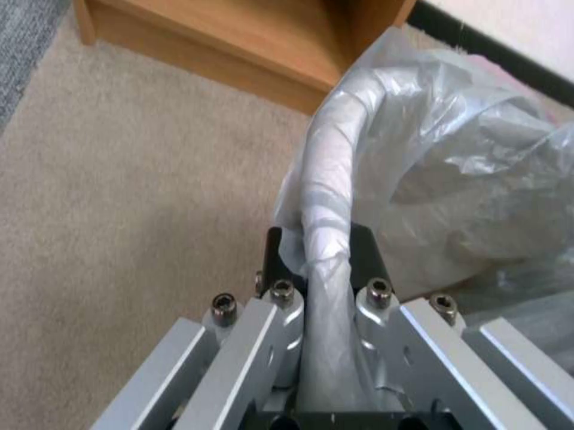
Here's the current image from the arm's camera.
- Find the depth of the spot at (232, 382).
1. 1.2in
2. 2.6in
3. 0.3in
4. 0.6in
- 2. 2.6in
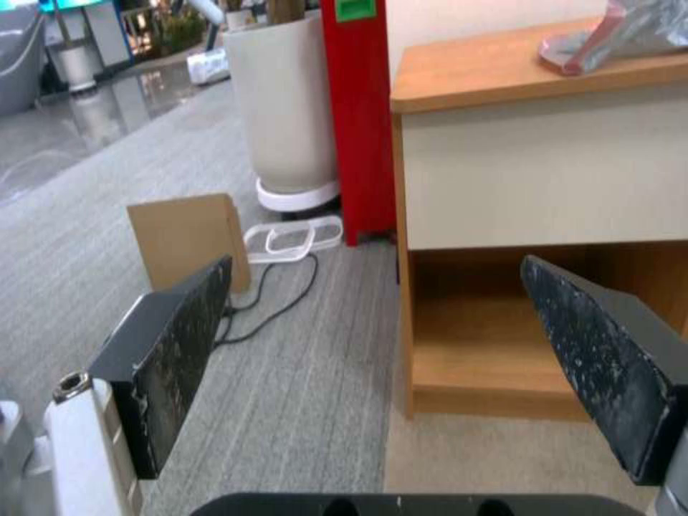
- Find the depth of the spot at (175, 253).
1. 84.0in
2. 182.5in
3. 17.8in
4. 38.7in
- 4. 38.7in
